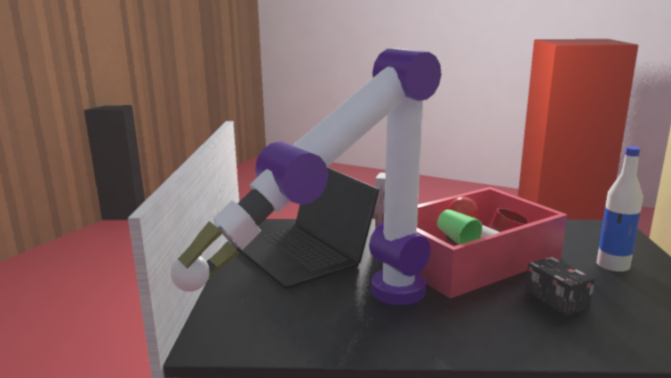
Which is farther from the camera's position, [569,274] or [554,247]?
[554,247]

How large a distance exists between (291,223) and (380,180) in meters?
0.35

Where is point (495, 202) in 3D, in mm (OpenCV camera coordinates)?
(452, 38, 1620)

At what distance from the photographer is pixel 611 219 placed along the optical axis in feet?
4.52

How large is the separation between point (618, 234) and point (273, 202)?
0.87 m

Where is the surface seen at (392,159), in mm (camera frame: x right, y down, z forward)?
(118, -61, 1186)

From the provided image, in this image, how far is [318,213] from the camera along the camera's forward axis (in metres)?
1.59

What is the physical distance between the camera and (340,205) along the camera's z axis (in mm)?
1516

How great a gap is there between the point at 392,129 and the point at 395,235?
23.0 centimetres

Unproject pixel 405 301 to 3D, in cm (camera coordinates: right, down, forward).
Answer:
(15.4, 24.6, 125.1)

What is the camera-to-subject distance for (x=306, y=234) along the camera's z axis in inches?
63.25

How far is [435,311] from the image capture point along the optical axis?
1232mm

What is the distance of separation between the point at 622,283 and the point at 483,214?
0.42 metres

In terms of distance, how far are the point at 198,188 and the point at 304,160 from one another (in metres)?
0.41

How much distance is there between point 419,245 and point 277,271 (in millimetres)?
369

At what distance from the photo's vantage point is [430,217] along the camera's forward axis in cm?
153.3

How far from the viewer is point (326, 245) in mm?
1539

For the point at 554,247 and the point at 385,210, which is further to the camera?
the point at 554,247

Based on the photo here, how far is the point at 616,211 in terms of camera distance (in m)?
1.36

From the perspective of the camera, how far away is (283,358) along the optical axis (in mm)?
1078
